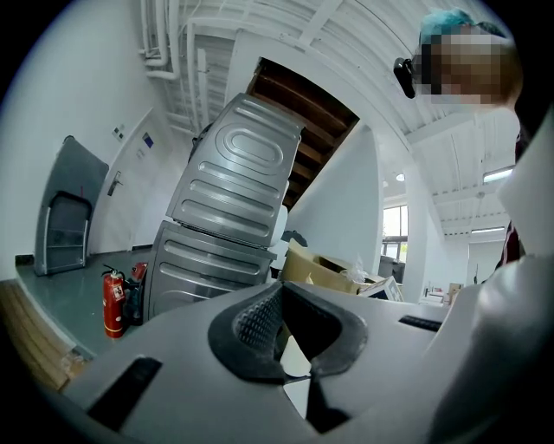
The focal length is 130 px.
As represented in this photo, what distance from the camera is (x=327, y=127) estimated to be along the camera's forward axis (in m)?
1.37

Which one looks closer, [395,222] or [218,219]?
[218,219]

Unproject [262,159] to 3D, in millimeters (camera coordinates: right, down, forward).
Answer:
(-79, -305, 618)

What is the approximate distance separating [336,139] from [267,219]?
1601mm

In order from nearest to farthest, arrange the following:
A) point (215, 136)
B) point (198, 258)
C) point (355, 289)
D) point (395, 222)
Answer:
point (355, 289), point (198, 258), point (215, 136), point (395, 222)

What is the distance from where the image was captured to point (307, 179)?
184.5cm

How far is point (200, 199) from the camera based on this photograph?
49.3cm

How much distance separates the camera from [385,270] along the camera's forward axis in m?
1.16

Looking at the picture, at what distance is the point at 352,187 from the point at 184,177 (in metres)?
1.44

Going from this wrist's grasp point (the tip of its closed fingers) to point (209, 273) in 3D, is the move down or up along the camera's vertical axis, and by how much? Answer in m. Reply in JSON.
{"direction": "down", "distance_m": 0.167}

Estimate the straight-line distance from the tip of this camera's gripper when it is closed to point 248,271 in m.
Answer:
0.48

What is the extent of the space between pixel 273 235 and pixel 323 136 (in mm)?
1484

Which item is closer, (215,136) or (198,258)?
(198,258)

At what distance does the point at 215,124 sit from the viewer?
53.7 centimetres

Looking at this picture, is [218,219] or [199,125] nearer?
[218,219]

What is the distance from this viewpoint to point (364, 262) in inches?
35.47

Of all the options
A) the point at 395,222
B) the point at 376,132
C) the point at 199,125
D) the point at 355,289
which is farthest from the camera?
the point at 395,222

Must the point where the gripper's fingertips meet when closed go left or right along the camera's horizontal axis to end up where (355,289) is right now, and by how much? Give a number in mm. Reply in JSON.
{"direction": "right", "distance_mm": 279}

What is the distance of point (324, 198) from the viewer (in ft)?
5.55

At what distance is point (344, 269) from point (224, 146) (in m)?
0.96

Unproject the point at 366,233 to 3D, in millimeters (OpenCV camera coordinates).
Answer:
(740, 117, 974)

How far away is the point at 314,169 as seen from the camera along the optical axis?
5.939 feet

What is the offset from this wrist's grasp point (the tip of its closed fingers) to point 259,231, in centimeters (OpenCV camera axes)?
(-9.4, -0.3, 47.0)

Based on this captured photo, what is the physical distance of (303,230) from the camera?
190.8 cm

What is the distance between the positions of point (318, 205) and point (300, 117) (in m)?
1.15

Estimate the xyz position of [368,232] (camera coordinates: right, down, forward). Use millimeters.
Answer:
(749, 109, 963)

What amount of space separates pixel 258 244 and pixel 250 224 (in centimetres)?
9.9
